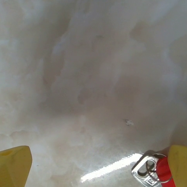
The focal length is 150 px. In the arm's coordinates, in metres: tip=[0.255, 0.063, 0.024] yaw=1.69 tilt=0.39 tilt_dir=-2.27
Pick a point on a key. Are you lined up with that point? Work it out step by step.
Key: at (154, 170)
Going straight down, the gripper lands at: (106, 140)
Error right in the picture ≈ 0.034 m
Error up in the picture ≈ -0.018 m
Picture right, in the arm's axes = (cos(yaw), sin(yaw)) = (cos(1.69), sin(1.69)) = (-0.119, 0.993)
Picture up, in the arm's axes = (-sin(yaw), cos(yaw)) = (-0.993, -0.119)
Move = error right · picture right + error up · picture up = 0.034 · (-0.119, 0.993) + (-0.018) · (-0.993, -0.119) = (0.014, 0.036) m
Goal = tip + move = (0.255, 0.063) + (0.014, 0.036) = (0.269, 0.099) m
Distance to move = √(0.014² + 0.036²) = 0.039 m
Lined up (within 0.02 m)? 0.039 ≥ 0.02, so no
